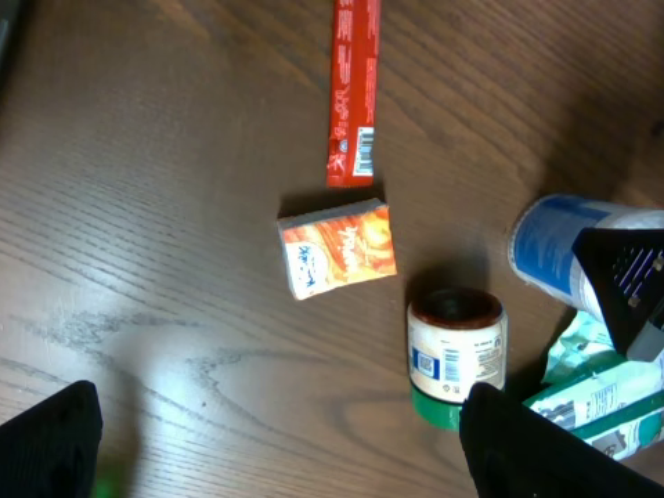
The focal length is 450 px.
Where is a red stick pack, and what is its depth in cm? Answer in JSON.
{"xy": [354, 22], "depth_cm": 27.9}
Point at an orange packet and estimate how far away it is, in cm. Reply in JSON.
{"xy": [336, 240], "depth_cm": 29.3}
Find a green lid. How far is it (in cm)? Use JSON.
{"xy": [437, 412], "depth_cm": 32.1}
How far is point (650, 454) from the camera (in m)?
0.45
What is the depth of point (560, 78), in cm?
32.1
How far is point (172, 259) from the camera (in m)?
0.31
